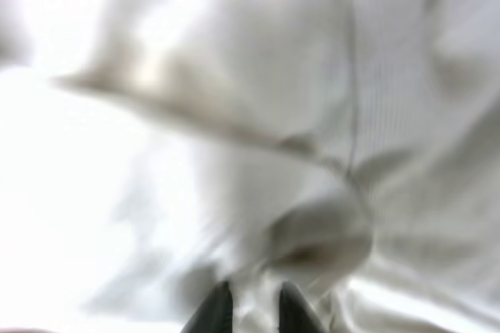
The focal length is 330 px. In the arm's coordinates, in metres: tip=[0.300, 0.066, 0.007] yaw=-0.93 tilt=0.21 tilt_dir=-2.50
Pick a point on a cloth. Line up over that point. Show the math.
Cloth: at (350, 150)
Going straight down, the gripper lands at: (256, 246)
Offset right in the picture ≈ 0.027 m
Offset up in the picture ≈ 0.036 m
Picture right, in the arm's axes = (cos(yaw), sin(yaw)) = (cos(-0.93), sin(-0.93)) = (0.598, -0.802)
Picture up, in the arm's axes = (-sin(yaw), cos(yaw)) = (0.802, 0.598)
Move = offset right × picture right + offset up × picture up = 0.027 × (0.598, -0.802) + 0.036 × (0.802, 0.598) = (0.045, 0.000) m
Target = tip + move = (0.300, 0.066) + (0.045, 0.000) = (0.345, 0.066) m
Distance to move = √(0.045² + 0.000²) = 0.045 m
Lined up before moving (within 0.02 m)? 0.045 ≥ 0.02, so no
